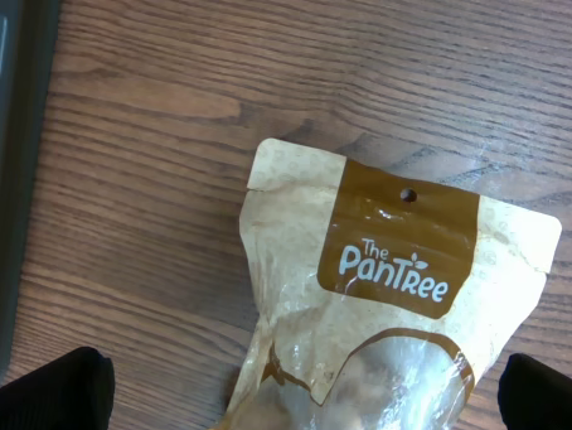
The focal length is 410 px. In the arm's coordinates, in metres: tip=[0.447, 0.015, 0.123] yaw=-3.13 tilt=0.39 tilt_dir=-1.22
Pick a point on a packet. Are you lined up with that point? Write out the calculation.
Packet: at (398, 262)
Going straight down, the gripper lands at: (325, 287)
Gap right in the image ≈ 0.032 m
Gap up in the image ≈ 0.011 m
Image right, in the arm's axes = (cos(yaw), sin(yaw)) = (cos(-3.13), sin(-3.13)) = (-1.000, -0.012)
Image up, in the arm's axes = (-sin(yaw), cos(yaw)) = (0.012, -1.000)
Move = gap right × image right + gap up × image up = 0.032 × (-1.000, -0.012) + 0.011 × (0.012, -1.000) = (-0.032, -0.011) m
Goal = tip + move = (0.447, 0.015) + (-0.032, -0.011) = (0.415, 0.004) m
Distance to move = √((-0.032)² + (-0.011)²) = 0.034 m
Lined up (within 0.02 m)? 0.034 ≥ 0.02, so no
